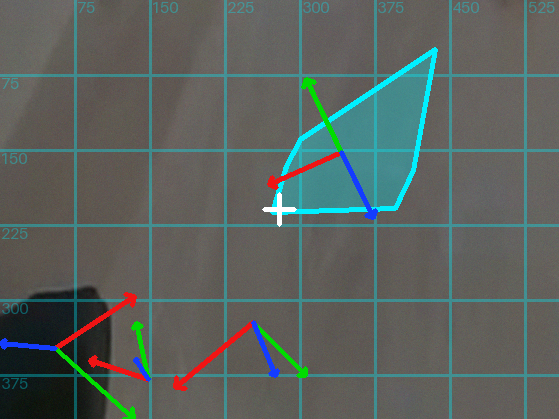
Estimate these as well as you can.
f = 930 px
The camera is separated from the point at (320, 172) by 23.6cm.
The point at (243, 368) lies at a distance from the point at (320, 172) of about 5.5cm.
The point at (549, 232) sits 21.4cm from the camera.
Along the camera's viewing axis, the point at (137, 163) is 25.0cm out.
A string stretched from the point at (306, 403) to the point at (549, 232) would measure 6.7cm.
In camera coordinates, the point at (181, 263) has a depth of 23.1cm.
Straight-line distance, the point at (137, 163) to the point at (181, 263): 3.5cm.
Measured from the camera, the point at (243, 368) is 21.3cm away.
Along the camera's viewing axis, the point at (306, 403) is 20.5cm out.
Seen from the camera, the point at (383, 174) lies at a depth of 23.2cm.
